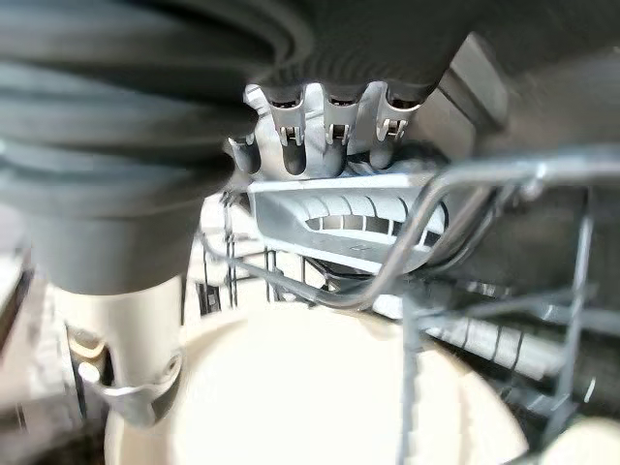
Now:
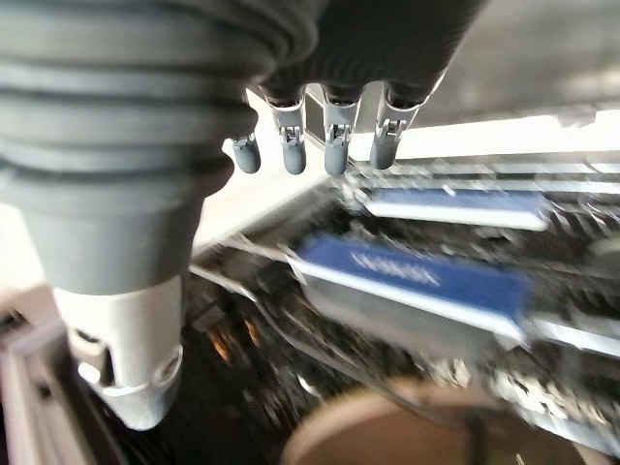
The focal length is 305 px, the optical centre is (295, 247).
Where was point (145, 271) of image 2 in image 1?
on the gripper
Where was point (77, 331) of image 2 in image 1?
on the gripper
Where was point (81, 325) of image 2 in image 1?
on the gripper
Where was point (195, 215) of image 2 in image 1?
on the gripper
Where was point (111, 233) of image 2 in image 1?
on the gripper
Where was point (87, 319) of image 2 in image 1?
on the gripper
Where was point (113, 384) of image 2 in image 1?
on the gripper
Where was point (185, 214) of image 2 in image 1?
on the gripper
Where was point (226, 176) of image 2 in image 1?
on the gripper
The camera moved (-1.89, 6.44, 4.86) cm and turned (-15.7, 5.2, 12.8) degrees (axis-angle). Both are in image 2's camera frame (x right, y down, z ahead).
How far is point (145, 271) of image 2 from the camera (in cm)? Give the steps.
Same point in image 1: it moves with the camera, so can't triangulate
Depth ≈ 6.1 cm
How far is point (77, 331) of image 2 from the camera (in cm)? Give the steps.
Same point in image 1: it moves with the camera, so can't triangulate
Depth ≈ 6.6 cm
